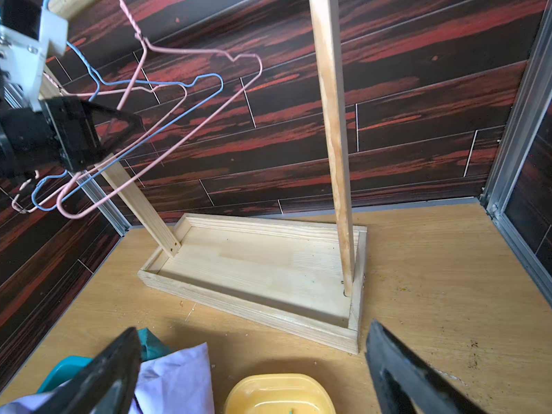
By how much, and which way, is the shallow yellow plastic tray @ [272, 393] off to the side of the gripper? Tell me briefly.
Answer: Roughly 37 mm to the right.
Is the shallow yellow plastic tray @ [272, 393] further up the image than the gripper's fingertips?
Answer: No.
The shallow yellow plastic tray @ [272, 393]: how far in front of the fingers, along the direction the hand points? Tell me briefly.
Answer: Close to 144 mm.
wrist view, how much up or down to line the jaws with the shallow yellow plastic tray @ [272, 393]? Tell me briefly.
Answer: Looks like 328 mm down.
